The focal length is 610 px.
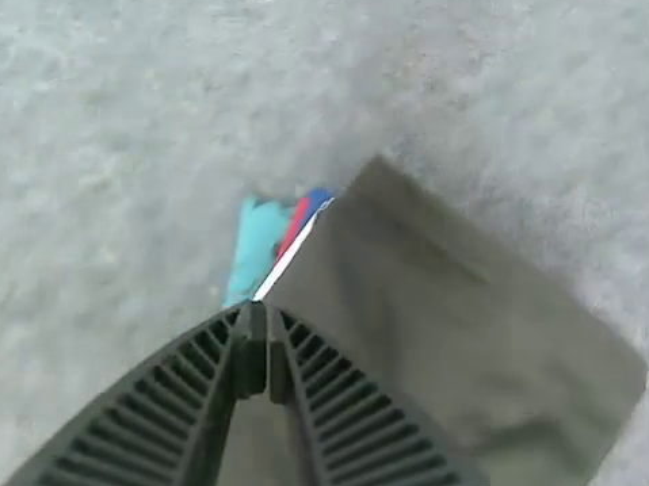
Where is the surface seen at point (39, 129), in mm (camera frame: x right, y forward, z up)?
(-144, 305, 58)

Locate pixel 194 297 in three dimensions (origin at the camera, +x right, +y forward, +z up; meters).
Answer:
(-0.066, 0.308, -0.027)

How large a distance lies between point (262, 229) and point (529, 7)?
21.8 cm

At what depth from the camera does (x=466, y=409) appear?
0.814 ft

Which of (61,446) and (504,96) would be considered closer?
(61,446)

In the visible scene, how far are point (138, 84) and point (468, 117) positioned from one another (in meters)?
0.18

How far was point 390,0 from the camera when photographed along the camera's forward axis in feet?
1.16

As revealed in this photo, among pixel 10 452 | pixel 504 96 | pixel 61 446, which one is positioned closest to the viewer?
pixel 61 446

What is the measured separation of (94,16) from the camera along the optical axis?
1.047 ft

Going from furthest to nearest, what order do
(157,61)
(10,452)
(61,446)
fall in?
(157,61), (10,452), (61,446)

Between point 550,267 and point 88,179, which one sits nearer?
point 88,179

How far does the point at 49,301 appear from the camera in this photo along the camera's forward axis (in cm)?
29.4

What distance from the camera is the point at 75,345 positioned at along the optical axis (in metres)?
0.29

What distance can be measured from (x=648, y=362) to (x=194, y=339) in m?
0.31

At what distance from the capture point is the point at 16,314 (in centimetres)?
29.1

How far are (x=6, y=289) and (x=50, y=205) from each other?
0.04 meters

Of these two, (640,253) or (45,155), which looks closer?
(45,155)

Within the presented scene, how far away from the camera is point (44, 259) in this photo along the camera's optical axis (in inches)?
11.67

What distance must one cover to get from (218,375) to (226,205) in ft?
0.71

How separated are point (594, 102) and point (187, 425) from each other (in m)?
0.35

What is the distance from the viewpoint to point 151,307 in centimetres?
30.3

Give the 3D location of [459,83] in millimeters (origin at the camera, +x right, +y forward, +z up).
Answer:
(79, 355, 93)

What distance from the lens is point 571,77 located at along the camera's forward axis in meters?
0.37
